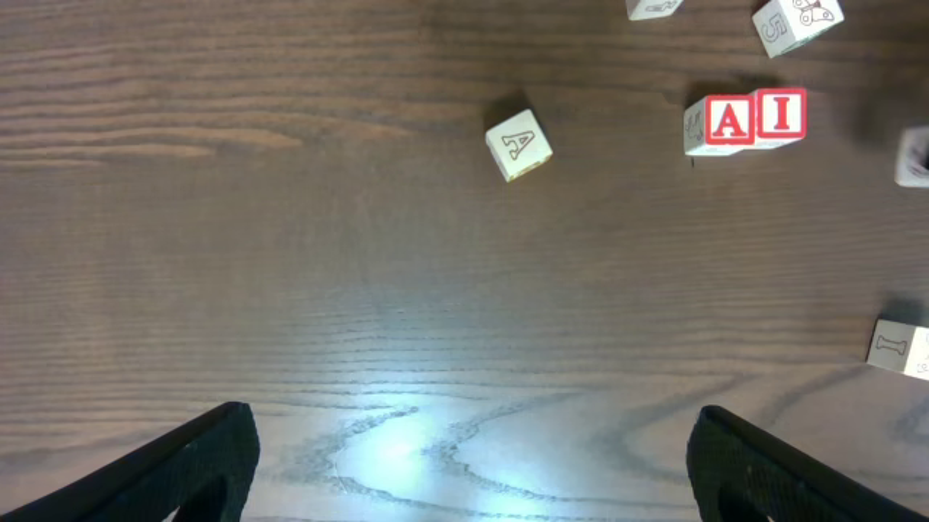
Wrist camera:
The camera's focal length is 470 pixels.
[request] Say whether the arm needs to shift left or right to align with the white block at (517,142).
[reply] Right.
[request] Tell me how much farther the gripper must advance to line up with the white block at (517,142). Give it in mm.
[reply] About 212 millimetres.
